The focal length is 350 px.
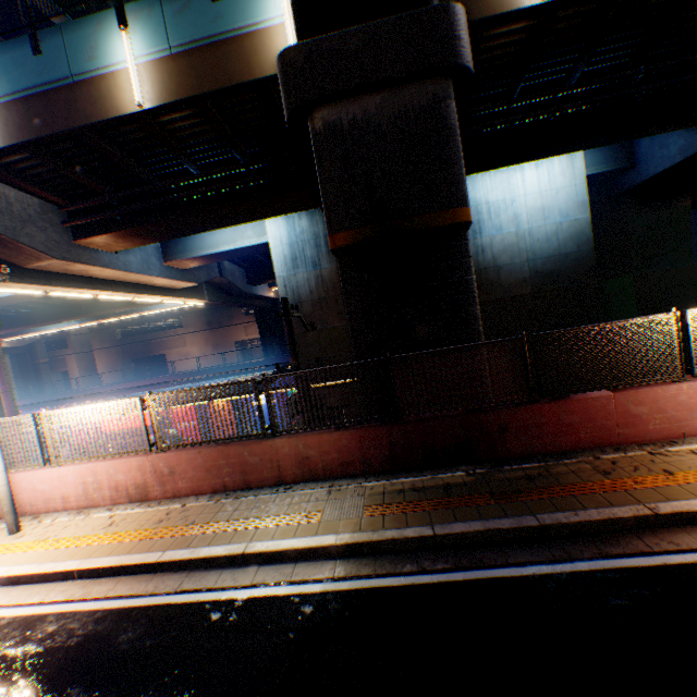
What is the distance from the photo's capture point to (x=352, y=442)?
22.2 feet

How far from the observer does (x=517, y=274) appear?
657 inches

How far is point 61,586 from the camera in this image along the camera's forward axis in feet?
17.5

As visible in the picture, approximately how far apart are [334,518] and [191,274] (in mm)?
19395

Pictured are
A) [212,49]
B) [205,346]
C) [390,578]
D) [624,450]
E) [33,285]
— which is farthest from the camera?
[205,346]

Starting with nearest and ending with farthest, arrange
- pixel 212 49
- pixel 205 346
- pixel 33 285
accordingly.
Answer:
pixel 212 49, pixel 33 285, pixel 205 346

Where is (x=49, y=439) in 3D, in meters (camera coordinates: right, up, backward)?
(-6.41, -1.95, -7.47)

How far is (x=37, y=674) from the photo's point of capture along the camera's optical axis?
12.6 ft

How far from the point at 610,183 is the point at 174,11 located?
64.3ft

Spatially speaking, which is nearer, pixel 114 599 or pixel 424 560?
pixel 424 560

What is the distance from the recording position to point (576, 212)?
1617cm

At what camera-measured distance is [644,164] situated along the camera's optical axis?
15250mm

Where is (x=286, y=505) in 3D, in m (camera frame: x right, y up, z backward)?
(-1.10, -2.81, -6.22)

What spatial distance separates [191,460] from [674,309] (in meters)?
23.3

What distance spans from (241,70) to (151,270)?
463 inches

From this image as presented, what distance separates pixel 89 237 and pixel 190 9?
852 cm

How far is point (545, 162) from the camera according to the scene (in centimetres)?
1612

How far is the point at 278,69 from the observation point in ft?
26.3

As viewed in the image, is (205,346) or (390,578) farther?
(205,346)

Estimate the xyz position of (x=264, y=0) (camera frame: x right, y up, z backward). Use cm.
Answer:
(-204, 840, -841)

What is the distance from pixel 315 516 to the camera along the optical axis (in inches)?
223

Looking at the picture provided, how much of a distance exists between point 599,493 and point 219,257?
19318 mm
